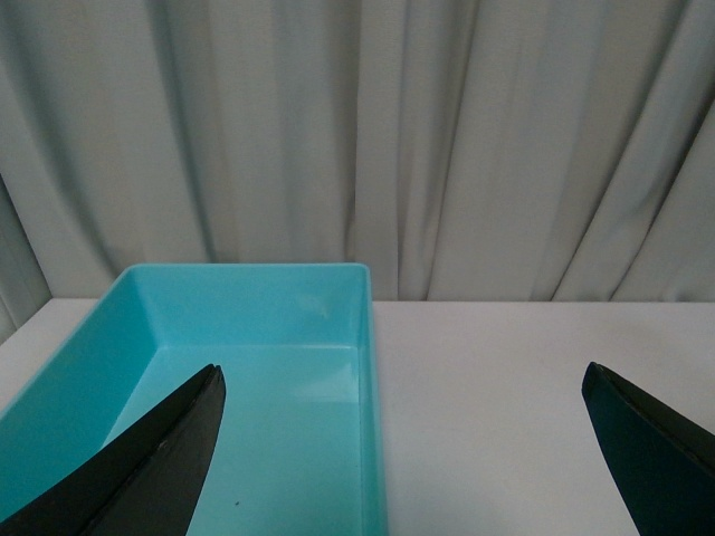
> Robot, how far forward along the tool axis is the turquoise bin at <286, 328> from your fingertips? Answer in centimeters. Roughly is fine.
31 centimeters forward.
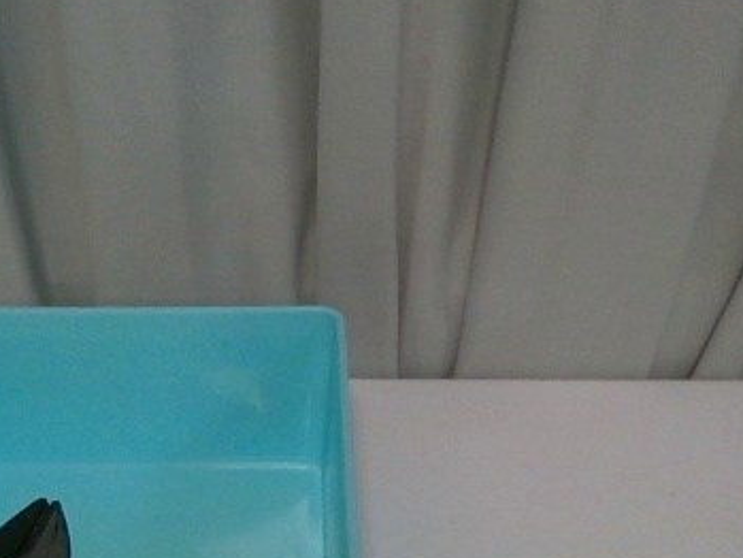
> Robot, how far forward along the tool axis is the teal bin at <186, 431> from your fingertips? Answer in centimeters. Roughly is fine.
31 centimeters forward.
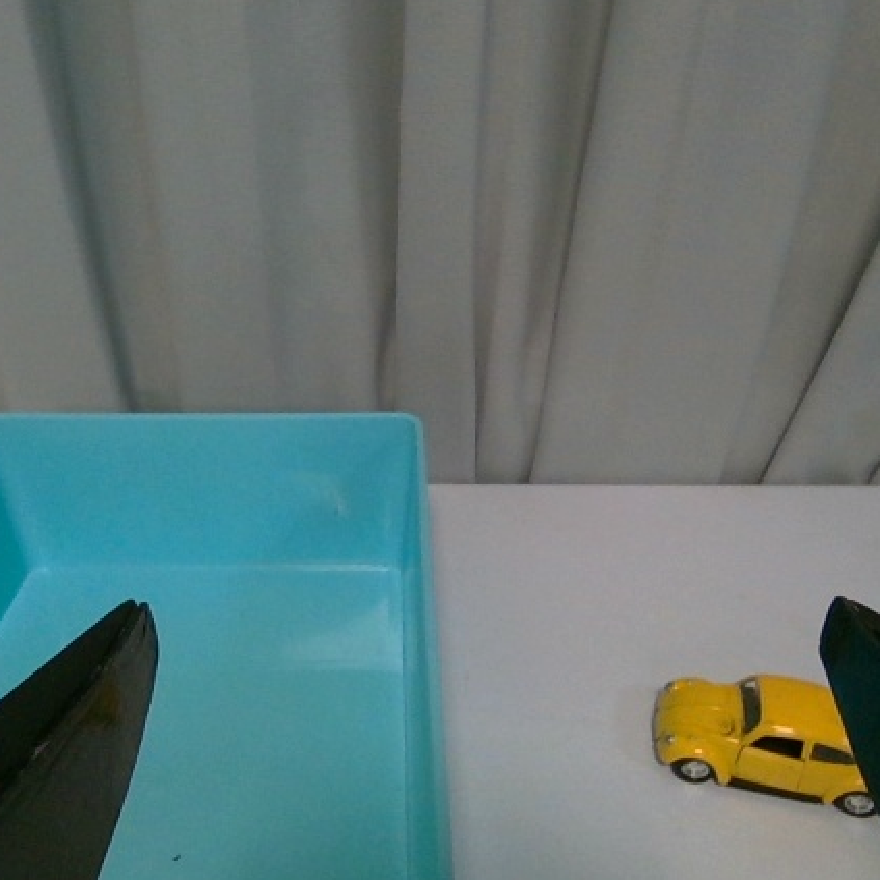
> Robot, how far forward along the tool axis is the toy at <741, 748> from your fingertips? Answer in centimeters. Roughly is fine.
16 centimeters forward.
